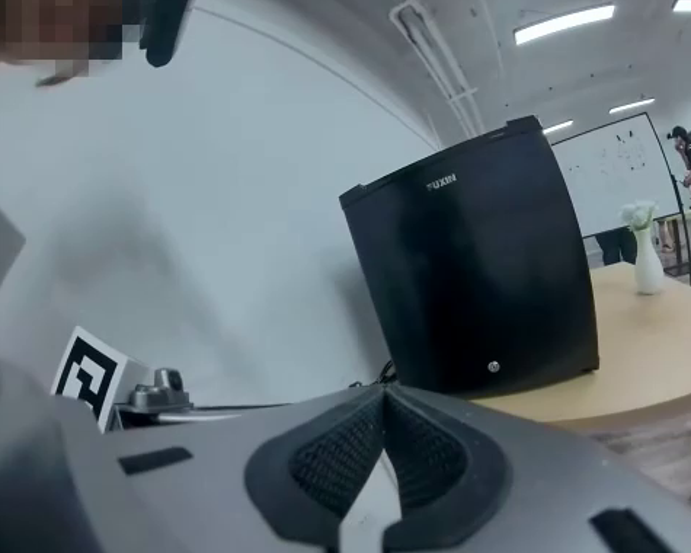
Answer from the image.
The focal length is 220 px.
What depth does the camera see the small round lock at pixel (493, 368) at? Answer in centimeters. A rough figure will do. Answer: 34 cm
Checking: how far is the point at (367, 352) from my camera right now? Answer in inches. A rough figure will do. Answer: 26 in
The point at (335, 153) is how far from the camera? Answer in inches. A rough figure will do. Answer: 33 in
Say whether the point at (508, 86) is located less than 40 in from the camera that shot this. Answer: no
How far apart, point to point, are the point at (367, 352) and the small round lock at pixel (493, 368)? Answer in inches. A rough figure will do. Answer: 16 in
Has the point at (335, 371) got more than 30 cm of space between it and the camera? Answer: yes
